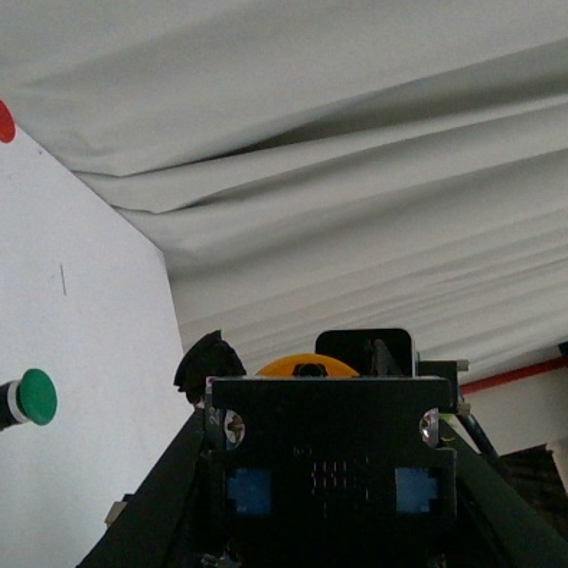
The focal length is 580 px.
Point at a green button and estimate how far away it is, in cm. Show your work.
Position in the image: (35, 391)
Opposite edges: (37, 369), (37, 423)
Apparent span = 423 - 369 = 54 px
True span ≈ 3.5 cm
Distance from the camera = focal length · true span / apparent span = 580 · 3.5 / 54 = 37.6 cm
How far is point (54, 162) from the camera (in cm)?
67.8
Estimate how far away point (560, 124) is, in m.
0.765
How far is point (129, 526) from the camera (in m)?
0.070
